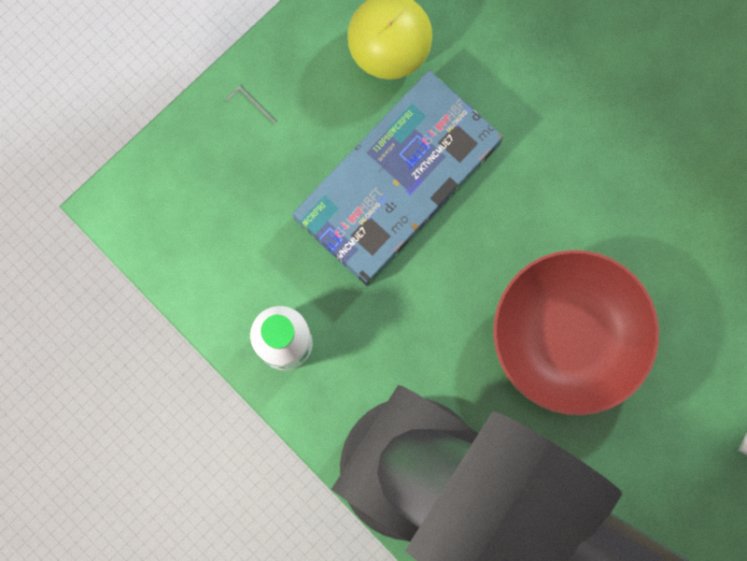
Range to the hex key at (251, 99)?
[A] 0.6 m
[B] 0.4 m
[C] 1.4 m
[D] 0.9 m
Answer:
[C]
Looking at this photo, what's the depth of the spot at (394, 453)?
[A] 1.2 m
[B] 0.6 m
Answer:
[A]
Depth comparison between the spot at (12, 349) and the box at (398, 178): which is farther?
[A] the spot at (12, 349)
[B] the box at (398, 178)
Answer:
[A]
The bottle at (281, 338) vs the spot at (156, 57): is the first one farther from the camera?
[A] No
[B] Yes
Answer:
[A]
